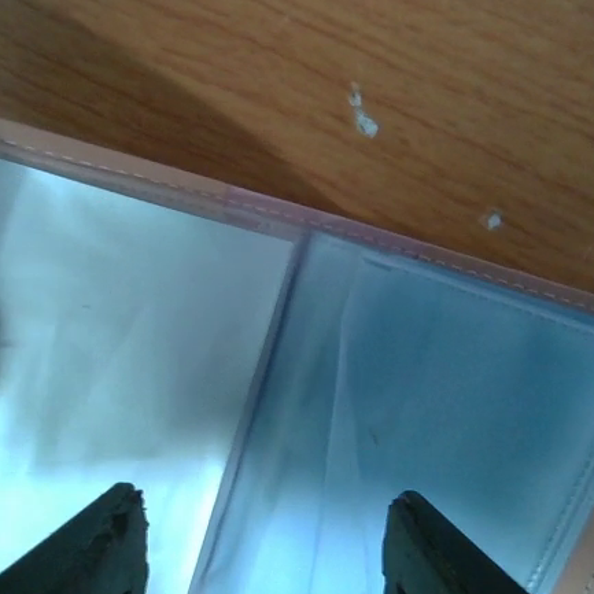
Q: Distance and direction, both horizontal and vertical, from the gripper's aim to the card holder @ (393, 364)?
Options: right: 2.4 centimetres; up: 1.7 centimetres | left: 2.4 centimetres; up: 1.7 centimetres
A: right: 2.4 centimetres; up: 1.7 centimetres
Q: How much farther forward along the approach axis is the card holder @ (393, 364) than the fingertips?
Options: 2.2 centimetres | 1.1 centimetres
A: 2.2 centimetres
